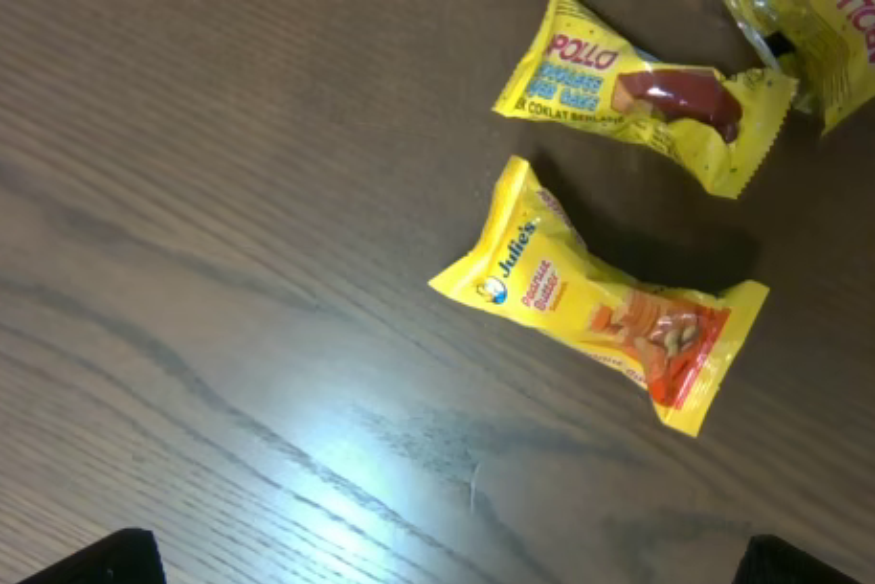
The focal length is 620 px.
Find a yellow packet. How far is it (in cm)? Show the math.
Position in the image: (661, 334)
Edge pixels: (482, 232), (730, 362)
Apparent span = sqrt((730 - 482)^2 + (362 - 232)^2) = 280 px
Actual span ≈ 10.8 cm
Depth = focal length * actual span / apparent span = 620 * 10.8 / 280 = 23.9 cm
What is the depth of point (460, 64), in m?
0.268
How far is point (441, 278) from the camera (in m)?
0.259
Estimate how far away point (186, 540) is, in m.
0.296
